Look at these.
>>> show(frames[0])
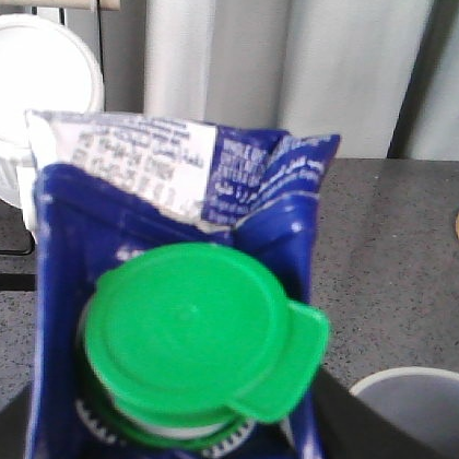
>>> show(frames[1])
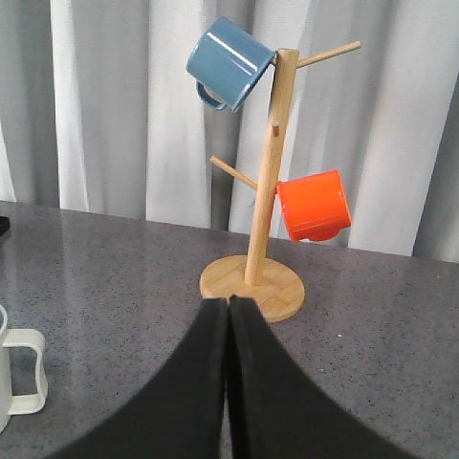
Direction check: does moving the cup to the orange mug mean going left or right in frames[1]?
right
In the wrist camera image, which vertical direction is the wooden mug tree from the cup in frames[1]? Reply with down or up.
down
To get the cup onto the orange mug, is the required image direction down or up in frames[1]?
down
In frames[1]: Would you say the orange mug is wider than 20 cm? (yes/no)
no
